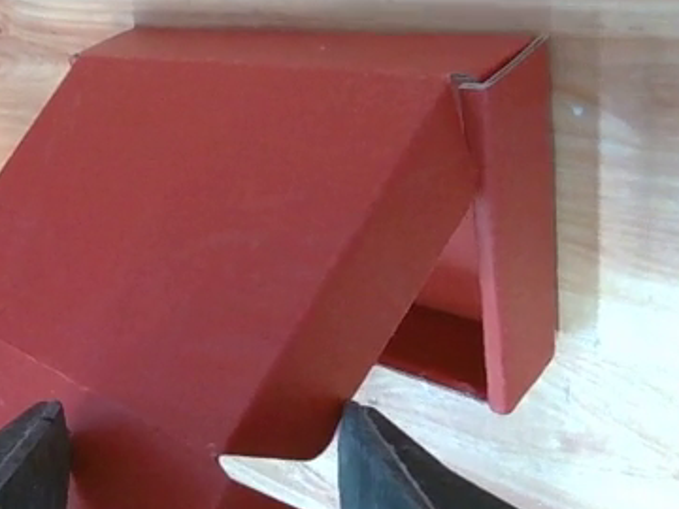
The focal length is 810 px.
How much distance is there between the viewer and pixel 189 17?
0.223 metres

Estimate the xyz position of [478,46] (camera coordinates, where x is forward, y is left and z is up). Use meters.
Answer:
(0.167, -0.026, 0.040)

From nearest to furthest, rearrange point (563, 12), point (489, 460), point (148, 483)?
point (148, 483), point (563, 12), point (489, 460)

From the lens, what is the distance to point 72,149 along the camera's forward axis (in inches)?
7.61

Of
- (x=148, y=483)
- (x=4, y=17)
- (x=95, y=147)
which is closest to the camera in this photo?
(x=148, y=483)

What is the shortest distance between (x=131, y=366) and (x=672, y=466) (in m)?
0.139

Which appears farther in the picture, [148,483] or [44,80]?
[44,80]

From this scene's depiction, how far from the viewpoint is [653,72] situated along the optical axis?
0.160 metres

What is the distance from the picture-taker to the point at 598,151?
6.90 inches

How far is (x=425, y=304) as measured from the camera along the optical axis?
222mm

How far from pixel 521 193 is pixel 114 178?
87mm

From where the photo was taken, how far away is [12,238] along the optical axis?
185mm

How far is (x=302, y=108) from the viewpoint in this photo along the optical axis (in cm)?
16.4

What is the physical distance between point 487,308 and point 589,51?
0.176ft

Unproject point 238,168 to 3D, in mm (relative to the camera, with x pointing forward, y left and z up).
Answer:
(163, 21, 17)

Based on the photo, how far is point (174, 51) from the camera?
0.655 feet

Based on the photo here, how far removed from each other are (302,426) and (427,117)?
5.8 cm

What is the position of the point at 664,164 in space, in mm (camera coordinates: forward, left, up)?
(169, -61, 17)

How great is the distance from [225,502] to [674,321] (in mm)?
111

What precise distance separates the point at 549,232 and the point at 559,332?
1.24 inches

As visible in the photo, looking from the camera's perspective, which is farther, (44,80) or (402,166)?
(44,80)

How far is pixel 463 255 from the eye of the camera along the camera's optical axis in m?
0.201

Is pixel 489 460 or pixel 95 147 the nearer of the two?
pixel 95 147
